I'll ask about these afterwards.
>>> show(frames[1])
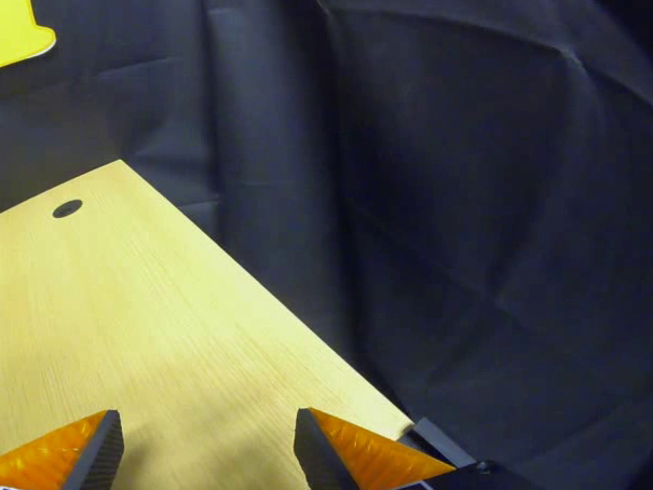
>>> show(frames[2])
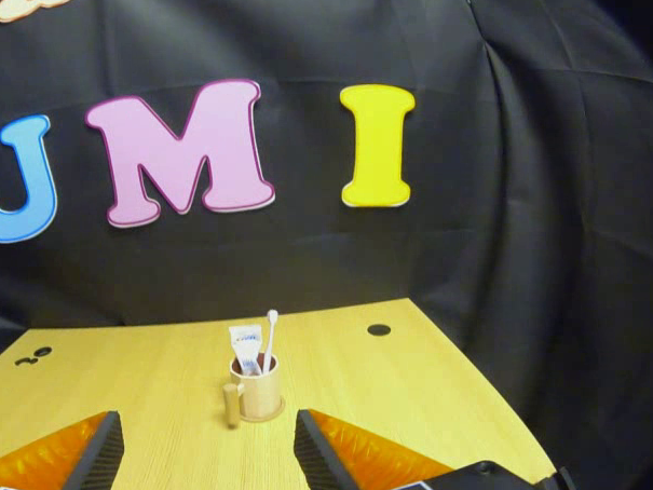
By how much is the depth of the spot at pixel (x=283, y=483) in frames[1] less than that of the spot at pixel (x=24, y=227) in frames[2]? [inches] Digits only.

15.3

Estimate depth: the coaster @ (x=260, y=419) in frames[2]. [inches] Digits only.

19.1

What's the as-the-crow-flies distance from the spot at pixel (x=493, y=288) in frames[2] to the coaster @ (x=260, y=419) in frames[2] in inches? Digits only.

26.4

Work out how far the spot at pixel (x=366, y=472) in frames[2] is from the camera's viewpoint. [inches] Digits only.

3.7

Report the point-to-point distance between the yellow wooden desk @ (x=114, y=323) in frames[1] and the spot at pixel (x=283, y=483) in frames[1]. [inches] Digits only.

8.3

